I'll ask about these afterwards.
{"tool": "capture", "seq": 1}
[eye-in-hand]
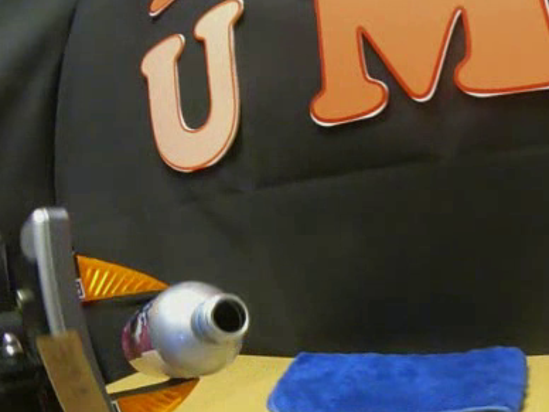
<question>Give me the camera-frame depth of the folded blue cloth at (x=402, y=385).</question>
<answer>I'd say 50.0 cm.</answer>
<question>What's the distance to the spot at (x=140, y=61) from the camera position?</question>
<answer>Looks like 92.2 cm.</answer>
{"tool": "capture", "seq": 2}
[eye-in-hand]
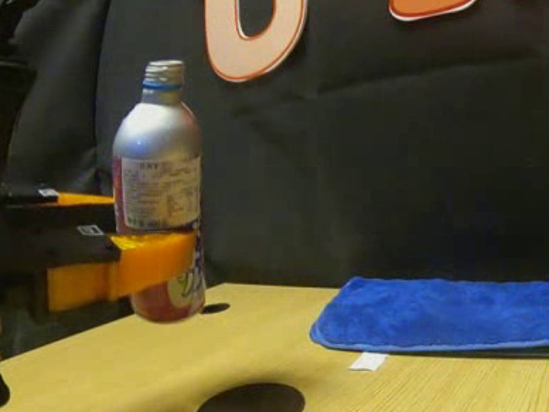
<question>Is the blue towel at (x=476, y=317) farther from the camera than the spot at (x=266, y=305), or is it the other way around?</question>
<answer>Farther: the spot at (x=266, y=305)</answer>
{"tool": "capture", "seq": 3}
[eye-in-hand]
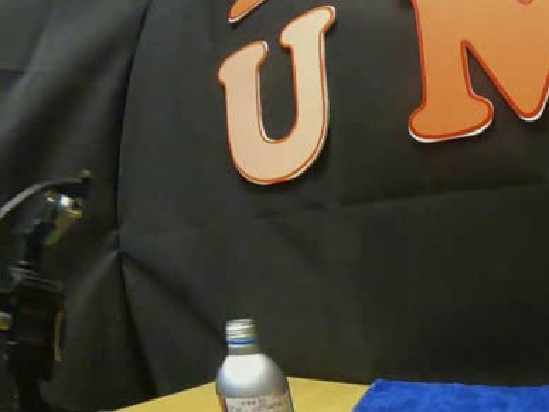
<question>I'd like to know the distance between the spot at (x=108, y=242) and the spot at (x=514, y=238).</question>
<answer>Roughly 100.5 cm in a straight line.</answer>
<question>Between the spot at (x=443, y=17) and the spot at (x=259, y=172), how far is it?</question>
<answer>My estimate is 42.2 cm.</answer>
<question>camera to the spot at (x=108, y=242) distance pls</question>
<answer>I'd estimate 115.9 cm.</answer>
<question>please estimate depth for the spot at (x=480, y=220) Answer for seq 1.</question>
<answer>51.5 cm.</answer>
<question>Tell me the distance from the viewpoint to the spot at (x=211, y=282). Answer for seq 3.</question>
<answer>That's 93.5 cm.</answer>
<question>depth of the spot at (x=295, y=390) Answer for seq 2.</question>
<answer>I'd say 37.6 cm.</answer>
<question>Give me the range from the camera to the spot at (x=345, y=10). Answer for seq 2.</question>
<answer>I'd estimate 57.6 cm.</answer>
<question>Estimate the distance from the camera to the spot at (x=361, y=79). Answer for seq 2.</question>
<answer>It's roughly 57.9 cm from the lens.</answer>
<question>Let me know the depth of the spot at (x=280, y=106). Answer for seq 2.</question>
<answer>69.1 cm, roughly.</answer>
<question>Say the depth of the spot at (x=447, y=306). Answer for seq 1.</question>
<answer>Its depth is about 56.2 cm.</answer>
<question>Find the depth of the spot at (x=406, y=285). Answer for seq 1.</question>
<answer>It's 59.5 cm away.</answer>
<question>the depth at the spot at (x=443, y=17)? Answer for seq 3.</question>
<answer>54.6 cm, roughly.</answer>
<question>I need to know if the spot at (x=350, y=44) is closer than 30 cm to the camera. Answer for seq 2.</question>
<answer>no</answer>
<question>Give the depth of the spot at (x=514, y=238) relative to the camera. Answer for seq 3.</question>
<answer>49.1 cm from the camera.</answer>
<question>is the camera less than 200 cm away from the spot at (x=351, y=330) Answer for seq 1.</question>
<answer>yes</answer>
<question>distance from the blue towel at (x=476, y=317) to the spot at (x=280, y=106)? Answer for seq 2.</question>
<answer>Roughly 45.8 cm.</answer>
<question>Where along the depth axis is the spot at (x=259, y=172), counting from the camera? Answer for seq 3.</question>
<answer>The depth is 81.3 cm.</answer>
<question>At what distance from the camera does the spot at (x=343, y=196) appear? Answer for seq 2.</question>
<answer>About 64.2 cm.</answer>
